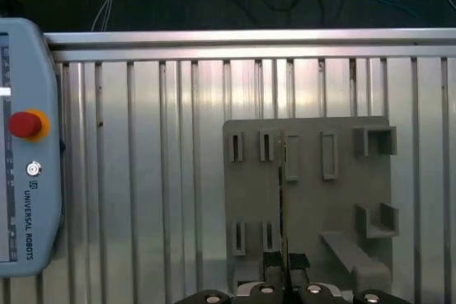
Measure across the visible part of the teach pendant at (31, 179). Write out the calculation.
Real size ≈ 28.8 cm
Opposite edges: (31, 22), (31, 274)
Size in the image = 274 − 22 = 252 px
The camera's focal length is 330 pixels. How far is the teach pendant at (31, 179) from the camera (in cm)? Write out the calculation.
Depth = focal length × real size / size in the image = 330 × 28.8 / 252 = 37.7 cm
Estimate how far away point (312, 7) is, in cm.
123.3
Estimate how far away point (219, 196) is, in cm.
40.7
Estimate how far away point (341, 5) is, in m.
1.238
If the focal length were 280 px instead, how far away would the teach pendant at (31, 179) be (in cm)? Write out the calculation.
Depth = focal length × real size / size in the image = 280 × 28.8 / 252 = 32.0 cm
